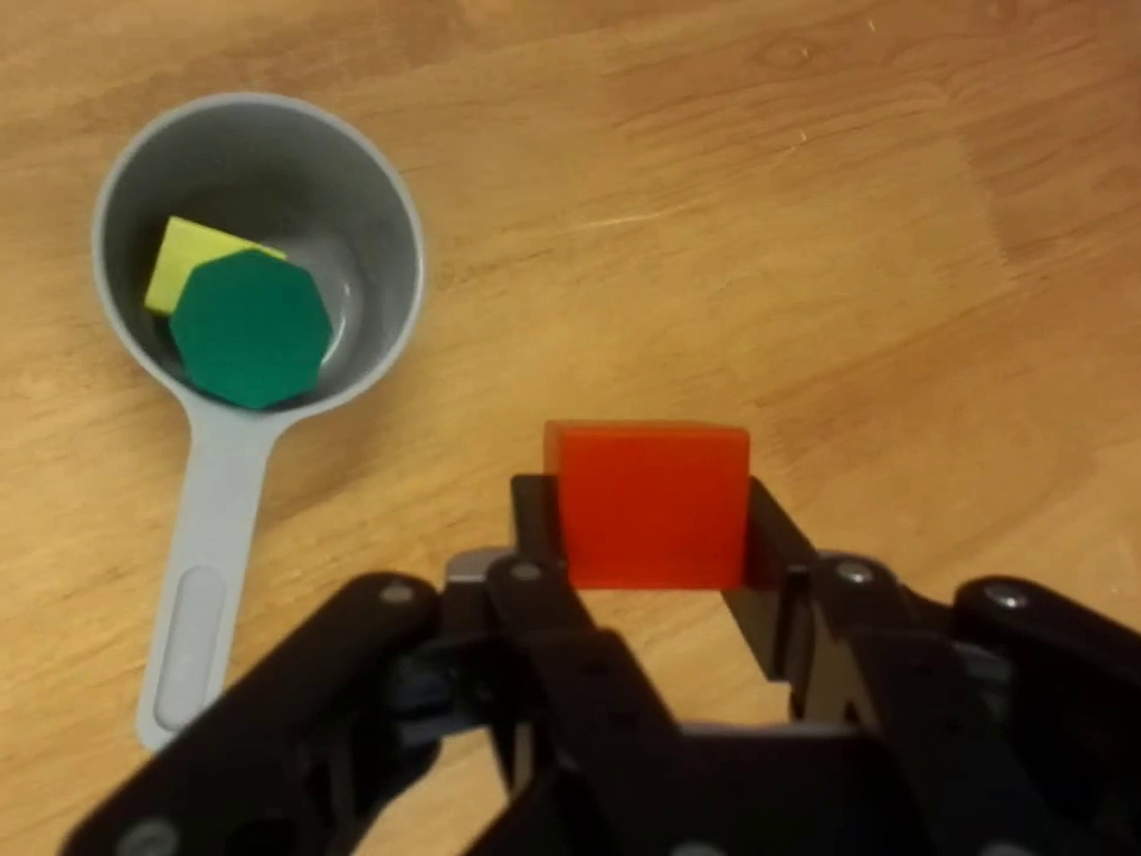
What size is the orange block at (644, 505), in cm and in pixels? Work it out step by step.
Actual size ≈ 3.3 cm
Endpoints: (558, 505), (746, 505)
Size in the image = 746 - 558 = 188 px
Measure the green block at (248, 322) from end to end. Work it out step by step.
Actual size ≈ 3.7 cm
Endpoints: (225, 257), (278, 402)
Size in the image = √((278 - 225)² + (402 - 257)²) = 154 px
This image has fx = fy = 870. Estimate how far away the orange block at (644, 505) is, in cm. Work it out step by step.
Distance = focal length × actual size / size in the image = 870 × 3.3 / 188 = 15.3 cm
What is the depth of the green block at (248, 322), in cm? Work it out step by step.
Distance = focal length × actual size / size in the image = 870 × 3.7 / 154 = 20.9 cm
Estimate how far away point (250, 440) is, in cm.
22.2
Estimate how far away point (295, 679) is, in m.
0.101
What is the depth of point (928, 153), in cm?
38.3
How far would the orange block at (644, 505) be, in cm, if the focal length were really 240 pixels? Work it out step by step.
Distance = focal length × actual size / size in the image = 240 × 3.3 / 188 = 4.2 cm
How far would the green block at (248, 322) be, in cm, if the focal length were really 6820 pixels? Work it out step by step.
Distance = focal length × actual size / size in the image = 6820 × 3.7 / 154 = 163.9 cm
